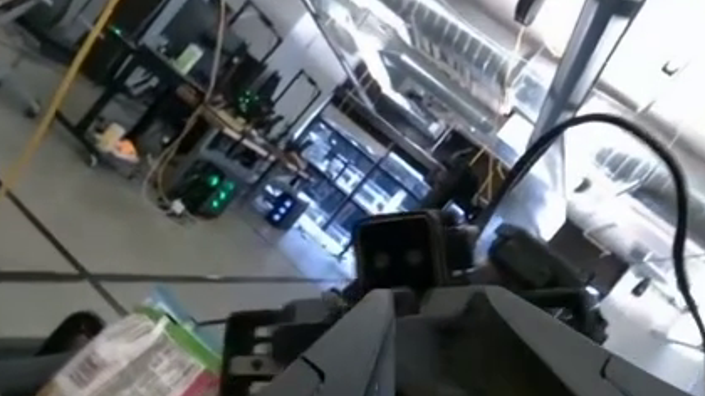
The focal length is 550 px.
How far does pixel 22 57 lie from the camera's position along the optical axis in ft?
14.952

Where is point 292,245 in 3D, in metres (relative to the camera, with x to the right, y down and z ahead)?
(-0.596, 0.490, 5.573)

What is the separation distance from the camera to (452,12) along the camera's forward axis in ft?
14.260

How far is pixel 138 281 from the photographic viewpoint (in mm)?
3036

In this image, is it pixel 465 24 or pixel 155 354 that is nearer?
pixel 155 354

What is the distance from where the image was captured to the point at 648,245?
15.834 feet

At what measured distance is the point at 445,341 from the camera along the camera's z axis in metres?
0.217

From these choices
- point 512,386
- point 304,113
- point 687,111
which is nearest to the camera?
point 512,386

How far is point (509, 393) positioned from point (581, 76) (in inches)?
115.26

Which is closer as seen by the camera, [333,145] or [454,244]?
[454,244]

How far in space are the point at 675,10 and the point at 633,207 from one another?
2076mm

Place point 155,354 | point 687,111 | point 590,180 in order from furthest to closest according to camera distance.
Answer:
point 590,180 > point 687,111 > point 155,354

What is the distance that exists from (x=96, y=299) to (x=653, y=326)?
4.626 metres

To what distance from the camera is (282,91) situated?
17.779 feet

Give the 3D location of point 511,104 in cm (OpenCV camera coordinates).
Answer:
(141.2, -82.4, 476.8)

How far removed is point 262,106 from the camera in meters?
5.202

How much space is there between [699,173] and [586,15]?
2347 mm

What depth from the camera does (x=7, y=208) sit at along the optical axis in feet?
9.024

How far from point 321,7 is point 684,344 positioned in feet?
15.344

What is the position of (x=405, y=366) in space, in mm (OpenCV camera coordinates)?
(19, 60, 192)

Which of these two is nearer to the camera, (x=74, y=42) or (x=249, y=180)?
(x=74, y=42)

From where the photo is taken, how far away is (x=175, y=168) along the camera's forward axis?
4591mm

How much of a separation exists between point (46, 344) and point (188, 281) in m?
2.992
